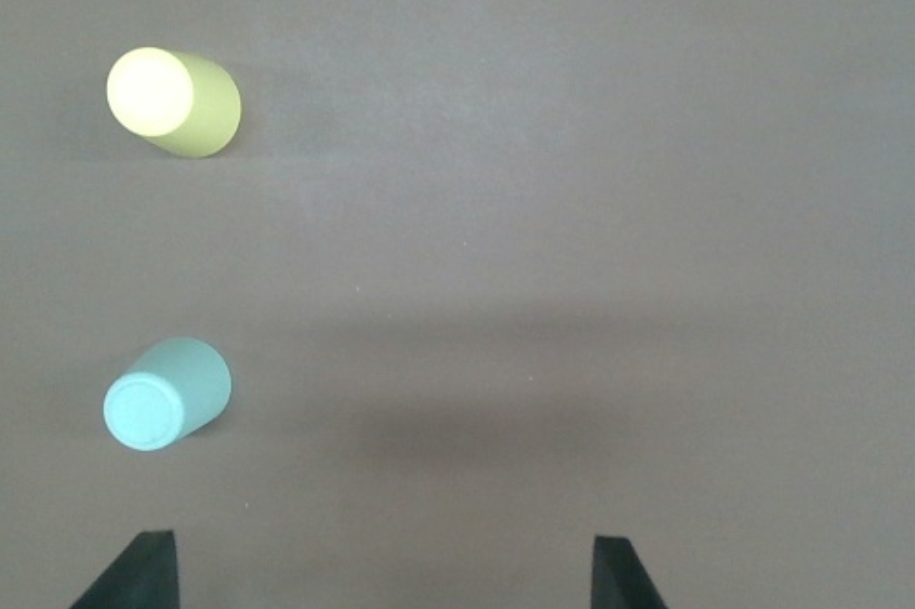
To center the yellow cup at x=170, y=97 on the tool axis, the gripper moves 16.0 centimeters to the left and 15.3 centimeters up.
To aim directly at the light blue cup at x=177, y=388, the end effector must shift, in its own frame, down.
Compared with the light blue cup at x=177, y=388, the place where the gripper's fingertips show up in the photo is lower.
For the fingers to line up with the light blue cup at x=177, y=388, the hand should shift 16.7 centimeters to the left.
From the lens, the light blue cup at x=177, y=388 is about 48.4 centimeters away.
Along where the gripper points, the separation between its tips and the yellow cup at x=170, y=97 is 30.9 centimeters.
